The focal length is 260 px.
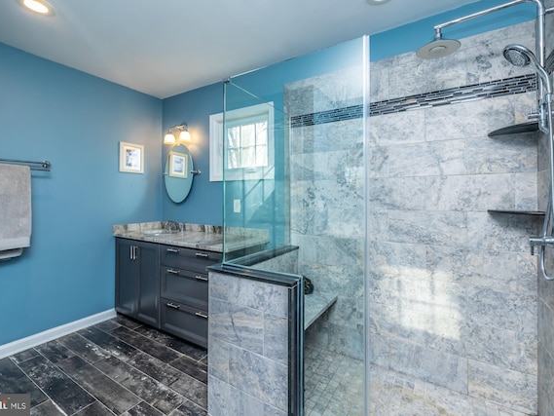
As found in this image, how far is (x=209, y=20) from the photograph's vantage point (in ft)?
6.05

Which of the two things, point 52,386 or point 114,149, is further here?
point 114,149

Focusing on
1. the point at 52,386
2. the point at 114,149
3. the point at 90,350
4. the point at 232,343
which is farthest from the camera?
the point at 114,149

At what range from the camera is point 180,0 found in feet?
5.39

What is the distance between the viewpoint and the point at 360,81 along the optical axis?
1.59 m

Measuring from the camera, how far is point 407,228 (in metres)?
1.88

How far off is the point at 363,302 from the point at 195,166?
230 centimetres

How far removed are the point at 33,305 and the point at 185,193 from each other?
1.68 meters

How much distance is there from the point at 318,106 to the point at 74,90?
7.76ft

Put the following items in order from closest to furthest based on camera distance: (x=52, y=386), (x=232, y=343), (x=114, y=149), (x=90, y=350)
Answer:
(x=232, y=343), (x=52, y=386), (x=90, y=350), (x=114, y=149)

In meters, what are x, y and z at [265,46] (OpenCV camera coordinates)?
(-0.10, -1.34, 2.18)

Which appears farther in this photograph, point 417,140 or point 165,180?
point 165,180

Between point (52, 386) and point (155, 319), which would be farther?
point (155, 319)

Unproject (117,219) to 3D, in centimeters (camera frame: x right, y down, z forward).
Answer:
(-177, 13, 288)

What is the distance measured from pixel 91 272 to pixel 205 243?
4.59 ft

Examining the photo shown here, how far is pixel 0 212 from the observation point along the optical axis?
202cm

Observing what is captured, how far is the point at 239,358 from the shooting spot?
1.41 metres

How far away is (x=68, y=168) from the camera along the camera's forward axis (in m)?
2.49

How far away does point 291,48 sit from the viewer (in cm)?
220

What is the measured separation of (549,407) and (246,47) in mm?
3022

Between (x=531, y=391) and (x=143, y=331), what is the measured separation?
9.65 feet

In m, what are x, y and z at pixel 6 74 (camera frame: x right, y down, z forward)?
(-2.21, -1.09, 2.12)

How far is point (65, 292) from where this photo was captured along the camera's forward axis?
97.6 inches
